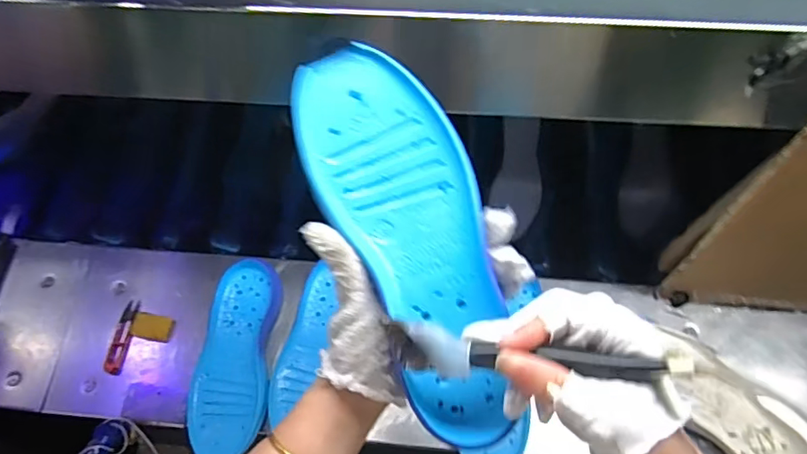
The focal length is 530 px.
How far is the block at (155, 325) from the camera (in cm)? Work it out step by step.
Edges: (131, 324), (173, 333)
Real span ~ 5.9 cm
Span in the image = sqrt((173 - 131)**2 + (333 - 324)**2) = 43 px
Depth = focal length * real span / span in the image = 530 * 5.9 / 43 = 72.7 cm
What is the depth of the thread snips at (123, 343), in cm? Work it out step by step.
Edges: (135, 302), (109, 375)
Real span ~ 10.4 cm
Span in the image = sqrt((135 - 109)**2 + (375 - 302)**2) = 77 px
Depth = focal length * real span / span in the image = 530 * 10.4 / 77 = 71.6 cm
